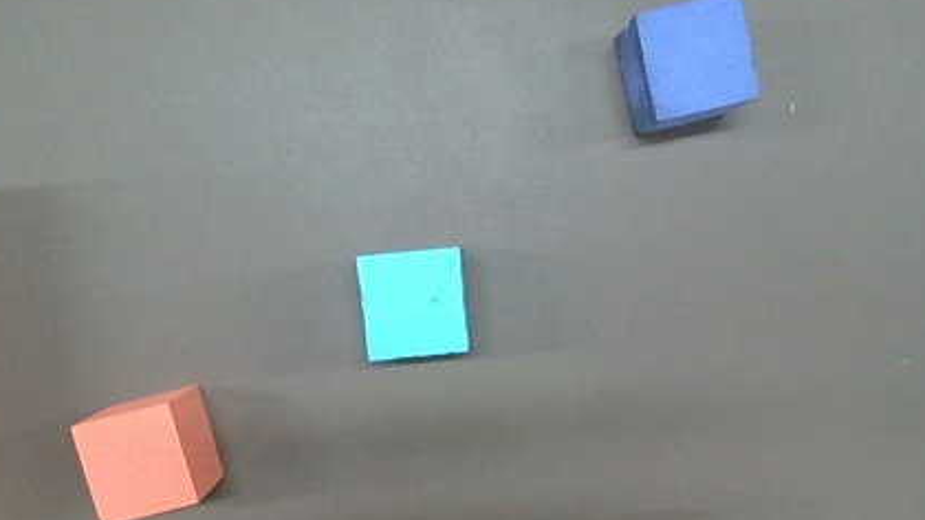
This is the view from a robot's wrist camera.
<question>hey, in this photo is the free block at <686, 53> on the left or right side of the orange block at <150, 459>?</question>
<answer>right</answer>
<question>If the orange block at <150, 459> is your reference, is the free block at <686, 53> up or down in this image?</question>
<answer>up</answer>
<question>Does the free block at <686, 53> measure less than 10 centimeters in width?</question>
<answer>yes</answer>
